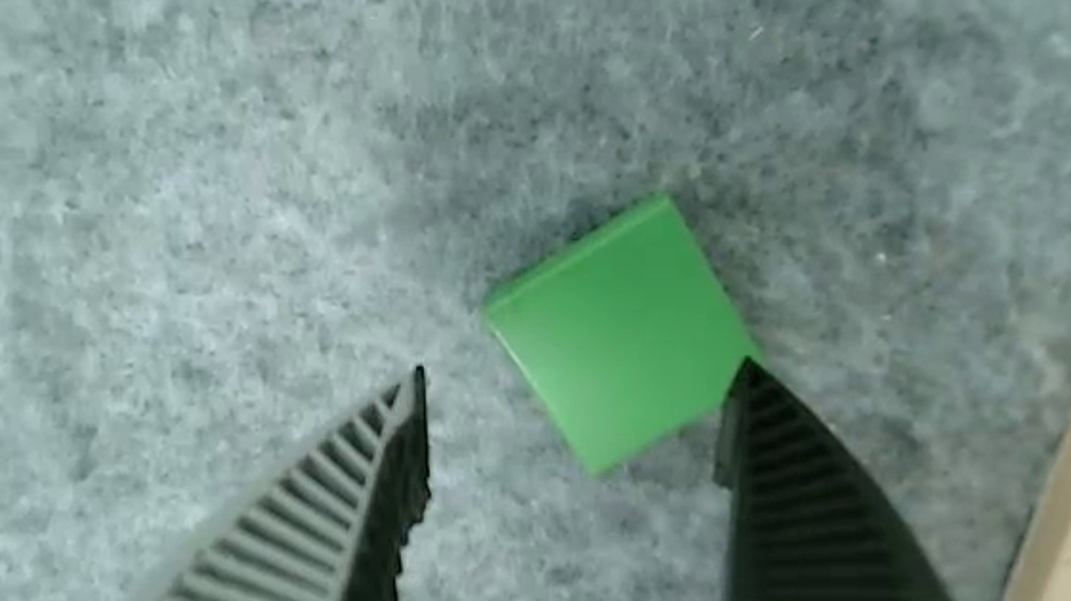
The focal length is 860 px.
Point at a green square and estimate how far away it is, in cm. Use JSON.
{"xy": [627, 334], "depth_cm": 14.1}
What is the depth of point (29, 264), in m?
0.14
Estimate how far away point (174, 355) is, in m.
0.15
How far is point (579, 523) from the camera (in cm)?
15.9
